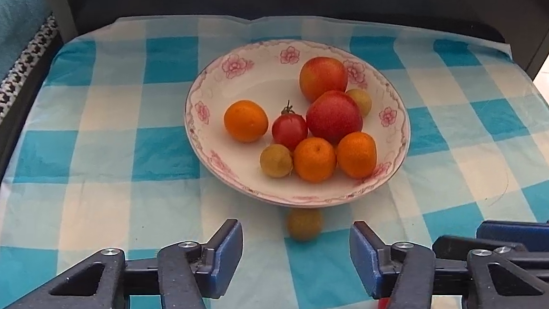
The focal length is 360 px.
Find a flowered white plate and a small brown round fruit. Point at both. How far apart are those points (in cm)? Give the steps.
Flowered white plate: at (260, 73), depth: about 33.7 cm
Small brown round fruit: at (303, 223), depth: about 24.1 cm
Difference in the image plane: about 13.0 cm
Depth difference = 33.7 - 24.1 = 9.6 cm
Total distance = sqrt(difference in the image plane^2 + depth difference^2) = sqrt(13.0^2 + 9.6^2) = 16.2 cm
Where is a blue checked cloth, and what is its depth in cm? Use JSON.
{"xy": [104, 167], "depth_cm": 26.3}
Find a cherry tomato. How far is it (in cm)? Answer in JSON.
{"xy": [289, 128], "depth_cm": 27.9}
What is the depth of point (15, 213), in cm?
21.5
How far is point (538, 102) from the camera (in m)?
0.36
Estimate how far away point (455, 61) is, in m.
0.40
